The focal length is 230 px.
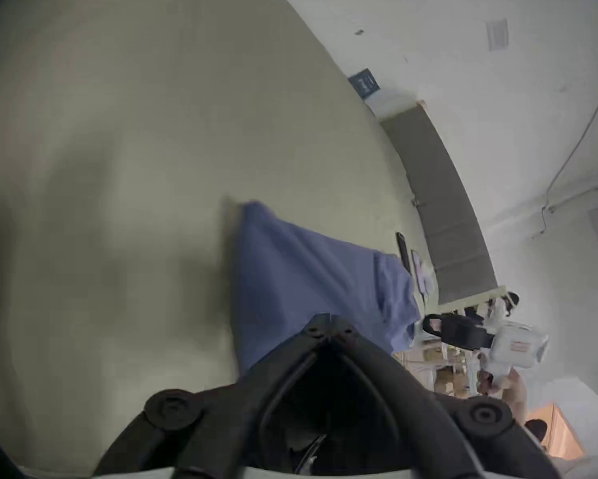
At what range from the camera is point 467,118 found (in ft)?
4.095

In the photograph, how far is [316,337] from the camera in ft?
0.298

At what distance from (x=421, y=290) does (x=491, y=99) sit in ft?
5.136

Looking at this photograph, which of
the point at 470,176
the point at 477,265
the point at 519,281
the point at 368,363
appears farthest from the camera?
the point at 519,281

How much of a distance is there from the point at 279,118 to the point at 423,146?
1103mm

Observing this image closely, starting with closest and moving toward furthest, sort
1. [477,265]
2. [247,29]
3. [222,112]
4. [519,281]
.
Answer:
[222,112] < [247,29] < [477,265] < [519,281]

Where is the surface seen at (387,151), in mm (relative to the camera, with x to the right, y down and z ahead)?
(416, -423, 973)

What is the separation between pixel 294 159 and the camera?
265mm

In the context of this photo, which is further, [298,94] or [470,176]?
[470,176]

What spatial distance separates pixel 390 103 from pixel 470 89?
0.601 m

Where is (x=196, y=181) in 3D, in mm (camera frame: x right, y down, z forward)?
(-73, -39, 148)

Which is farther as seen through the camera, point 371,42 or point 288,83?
point 371,42

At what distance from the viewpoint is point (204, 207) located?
0.493ft

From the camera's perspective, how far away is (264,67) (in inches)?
10.13

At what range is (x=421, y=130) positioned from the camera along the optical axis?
1.064m

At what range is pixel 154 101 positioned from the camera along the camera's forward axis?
123 millimetres

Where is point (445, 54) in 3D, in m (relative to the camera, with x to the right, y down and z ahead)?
(0.776, -1.031, 0.788)

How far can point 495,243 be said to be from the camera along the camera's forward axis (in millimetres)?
3703

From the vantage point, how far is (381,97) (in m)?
1.145

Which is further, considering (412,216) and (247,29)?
(412,216)

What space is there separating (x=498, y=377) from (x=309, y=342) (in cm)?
40.0

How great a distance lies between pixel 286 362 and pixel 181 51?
245 mm

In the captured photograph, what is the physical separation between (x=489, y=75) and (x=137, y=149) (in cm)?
180.1
